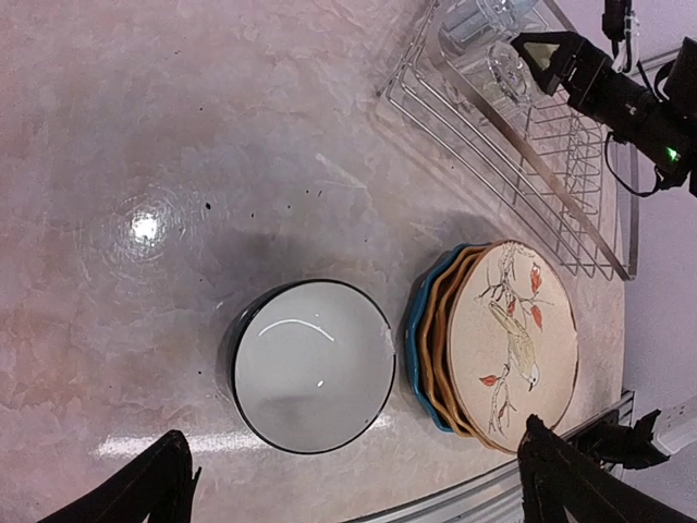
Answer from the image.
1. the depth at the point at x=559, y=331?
It's roughly 37.0 centimetres from the lens.
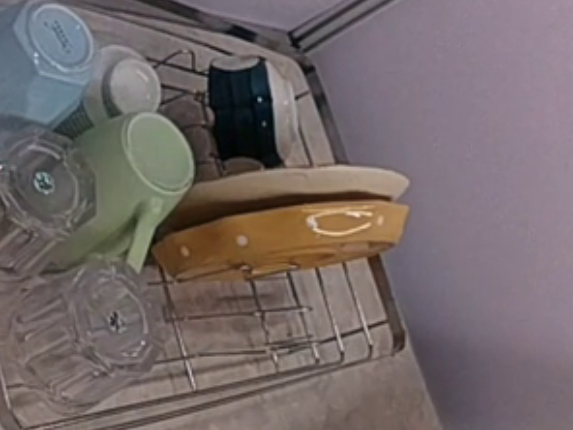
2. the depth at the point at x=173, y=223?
It's roughly 46.0 centimetres from the lens.
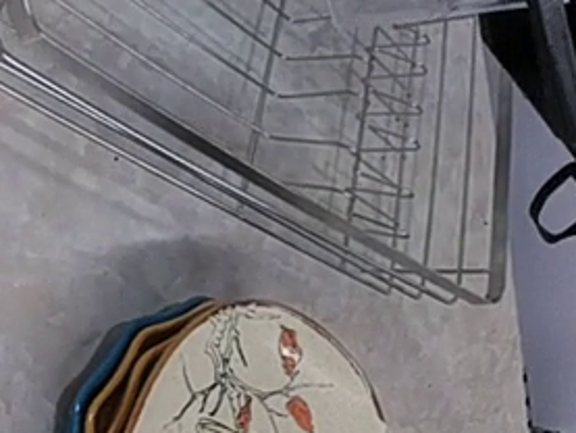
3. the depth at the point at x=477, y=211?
It's roughly 74.5 centimetres from the lens.
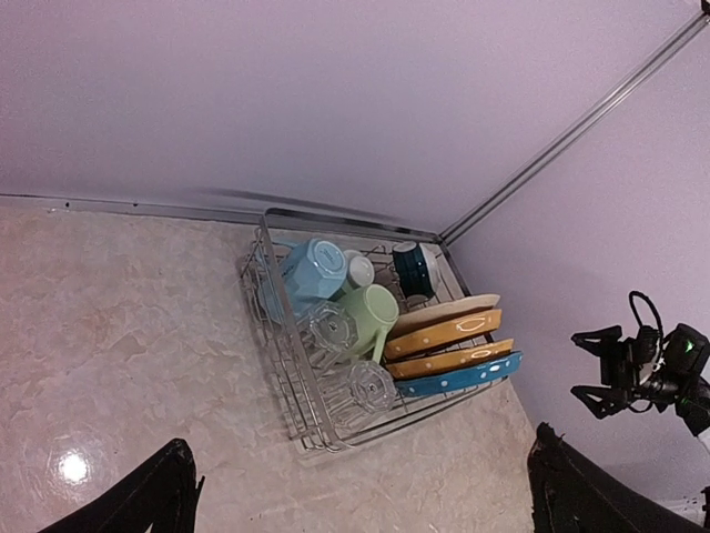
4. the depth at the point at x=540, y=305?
It's roughly 88.9 centimetres from the lens.
